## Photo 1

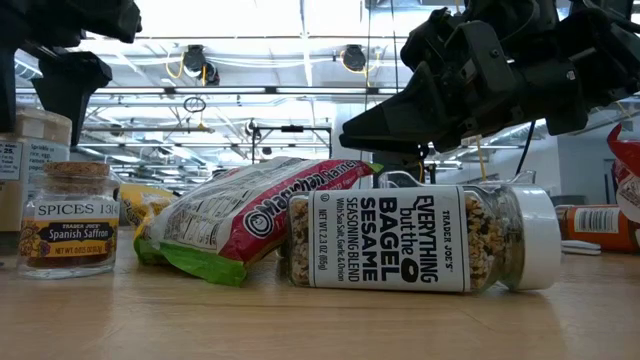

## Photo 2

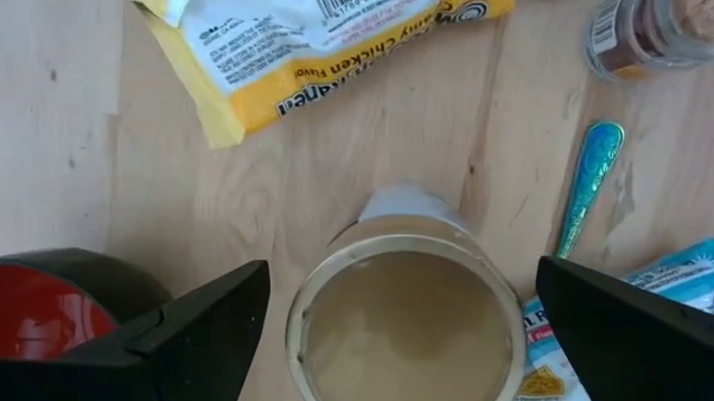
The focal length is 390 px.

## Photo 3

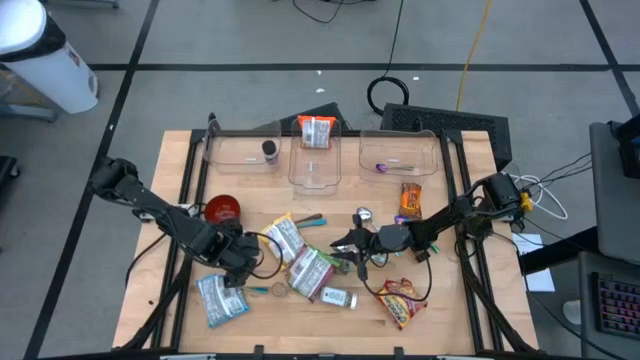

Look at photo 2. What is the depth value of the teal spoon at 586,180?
18.2 cm.
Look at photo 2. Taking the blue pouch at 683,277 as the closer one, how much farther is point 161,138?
4.4 cm.
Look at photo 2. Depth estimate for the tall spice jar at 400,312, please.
8.8 cm.
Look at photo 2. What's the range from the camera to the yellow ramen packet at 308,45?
14.8 cm.
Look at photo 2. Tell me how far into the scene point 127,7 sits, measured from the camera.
19.7 cm.
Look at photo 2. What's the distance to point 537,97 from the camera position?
18.0 cm.
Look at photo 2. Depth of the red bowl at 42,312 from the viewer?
18.3 cm.
